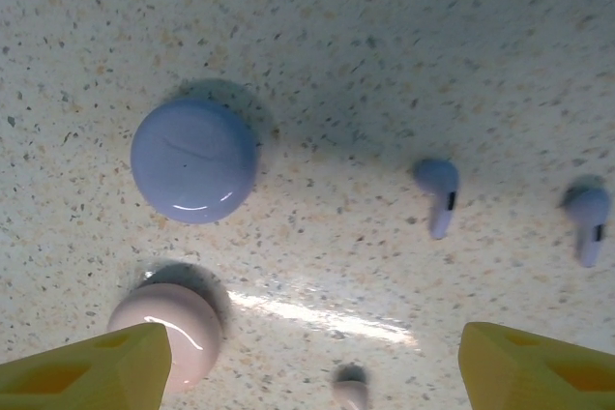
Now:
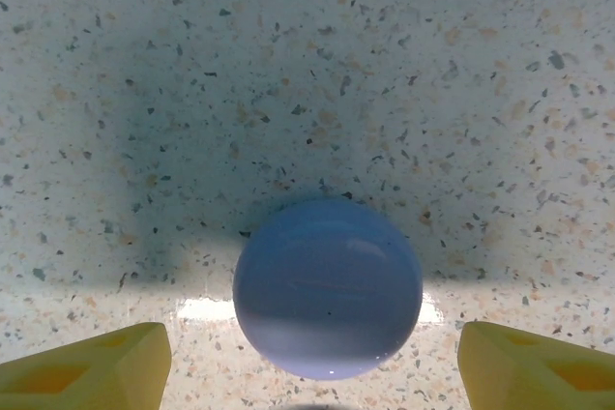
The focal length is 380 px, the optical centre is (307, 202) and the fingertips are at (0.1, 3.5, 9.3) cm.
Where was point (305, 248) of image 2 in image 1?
[177, 121]
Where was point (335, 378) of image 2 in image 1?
[189, 221]
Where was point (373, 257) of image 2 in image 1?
[218, 135]
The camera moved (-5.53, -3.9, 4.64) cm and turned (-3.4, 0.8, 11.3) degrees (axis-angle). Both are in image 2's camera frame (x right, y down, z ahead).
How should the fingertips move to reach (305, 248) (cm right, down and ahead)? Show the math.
Same point in image 1: (177, 121)
Lens distortion: small
Without the rotation = (177, 121) rotated by (3.4, -0.8, -11.3) degrees = (154, 125)
Parallax in x = 154 - 305 = -151 px
Pixels from centre = 154 - 307 = -153 px
Depth = (focal length * move right - pixels from centre * move ahead) / parallax = (380 * (-5.53) - (-153) * 4.64) / (-151) = (-2101.4 - (-709.92)) / (-151) = -1391.48 / (-151) = 9.2 cm
Right of the camera = (x - centre x) * depth / focal length = (305 - 307) * 9.2 / 380 = 0.0 cm
Down from the camera = (y - centre y) * depth / focal length = (248 - 202) * 9.2 / 380 = 1.1 cm
From the fingertips = (right, down, depth) - fingertips = (0.0, 1.1, 9.2) - (0.1, 3.5, 9.3) = (-0.1, -2.4, -0.1) cm
Is that point where the fingertips would close? no
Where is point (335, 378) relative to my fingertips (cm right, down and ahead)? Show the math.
Same point in image 1: (189, 221)
Lens distortion: small
Without the rotation = (189, 221) rotated by (3.4, -0.8, -11.3) degrees = (187, 222)
Parallax in y = 222 - 378 = -156 px
Pixels from centre = 222 - 202 = 20 px
Depth = (focal length * move down - pixels from centre * move ahead) / parallax = (380 * (-3.9) - 20 * 4.64) / (-156) = (-1482 - 92.8) / (-156) = -1574.8 / (-156) = 10.1 cm
Right of the camera = (x - centre x) * depth / focal length = (335 - 307) * 10.1 / 380 = 0.7 cm
Down from the camera = (y - centre y) * depth / focal length = (378 - 202) * 10.1 / 380 = 4.7 cm
From the fingertips = (right, down, depth) - fingertips = (0.7, 4.7, 10.1) - (0.1, 3.5, 9.3) = (0.6, 1.2, 0.8) cm
Is that point where the fingertips would close? maybe
